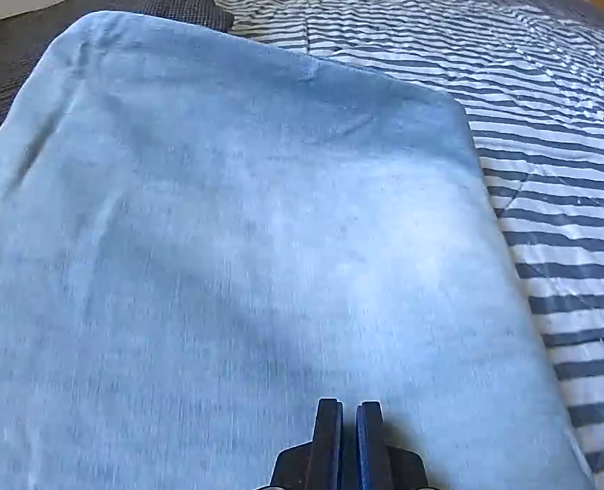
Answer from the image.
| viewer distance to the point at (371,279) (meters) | 0.15 |
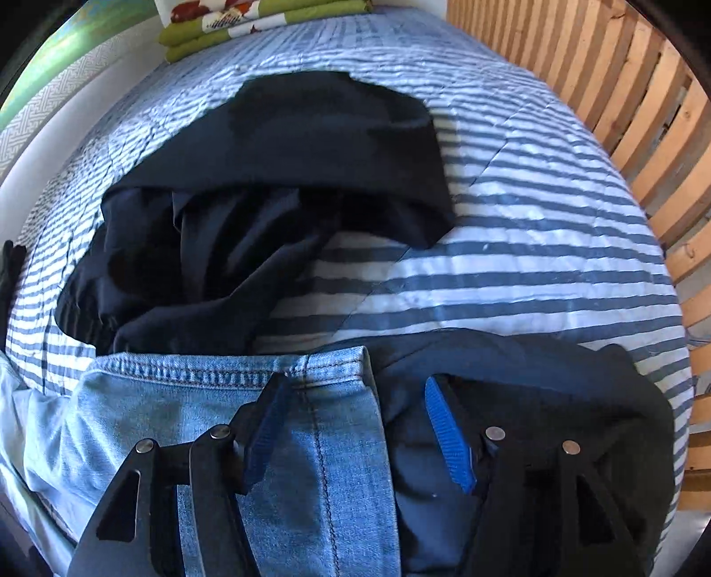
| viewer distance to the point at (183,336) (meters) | 0.11 |
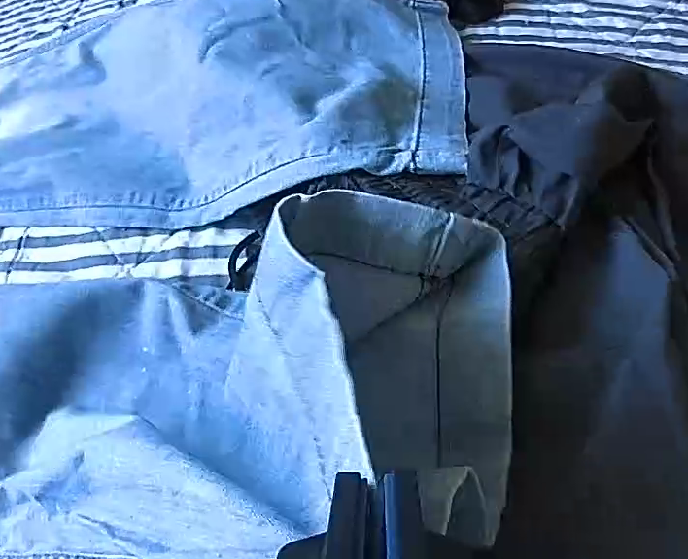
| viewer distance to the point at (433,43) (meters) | 0.38 |
